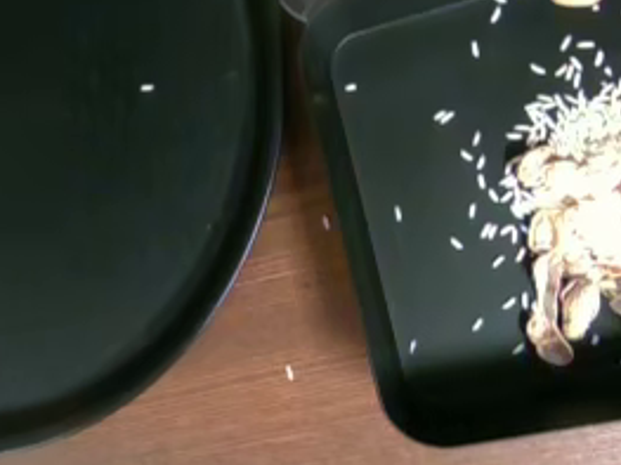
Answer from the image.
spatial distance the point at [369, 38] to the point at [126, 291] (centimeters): 16.3
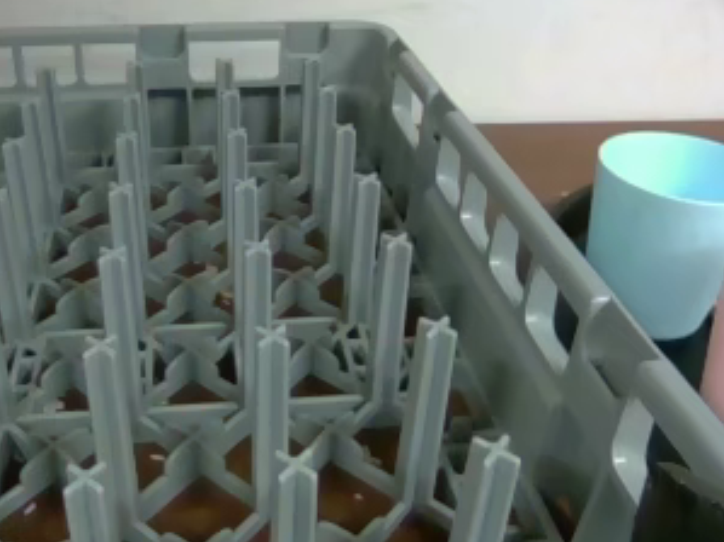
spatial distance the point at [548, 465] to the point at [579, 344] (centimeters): 5.4
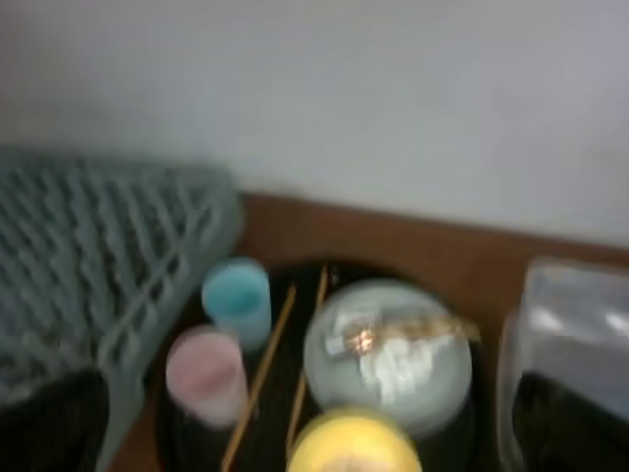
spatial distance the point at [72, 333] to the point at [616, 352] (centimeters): 66.6
